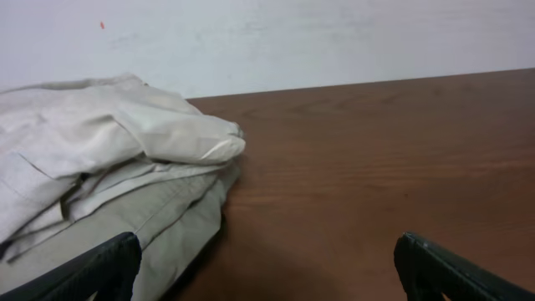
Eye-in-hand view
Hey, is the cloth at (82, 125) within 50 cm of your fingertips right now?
Yes
